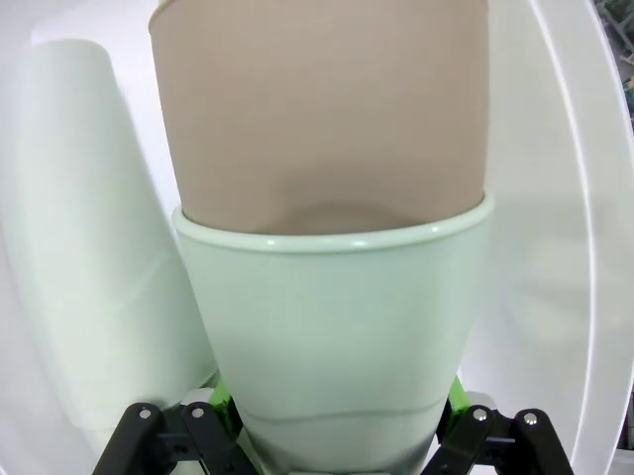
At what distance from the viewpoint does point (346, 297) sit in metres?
0.059

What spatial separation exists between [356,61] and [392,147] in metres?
0.014

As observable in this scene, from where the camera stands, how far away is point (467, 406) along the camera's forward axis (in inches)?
3.70

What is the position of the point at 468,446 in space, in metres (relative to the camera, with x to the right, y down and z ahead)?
(0.040, 0.052, 0.078)

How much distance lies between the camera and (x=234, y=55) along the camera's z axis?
0.047 meters

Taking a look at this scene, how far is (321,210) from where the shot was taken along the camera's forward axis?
0.055m

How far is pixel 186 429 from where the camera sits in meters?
0.089

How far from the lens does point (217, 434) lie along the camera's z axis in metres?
0.085

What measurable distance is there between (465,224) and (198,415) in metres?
0.088

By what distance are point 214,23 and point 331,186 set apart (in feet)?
0.104

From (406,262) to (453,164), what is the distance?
0.060ft

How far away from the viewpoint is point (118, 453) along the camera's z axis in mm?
74

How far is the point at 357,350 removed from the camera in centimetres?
6.3

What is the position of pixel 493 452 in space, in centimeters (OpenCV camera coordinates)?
(5.3, 6.1, 8.5)

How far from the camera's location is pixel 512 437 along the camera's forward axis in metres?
0.082

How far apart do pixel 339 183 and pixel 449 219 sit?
0.069 ft

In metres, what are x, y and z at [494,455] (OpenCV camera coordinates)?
(0.054, 0.063, 0.086)
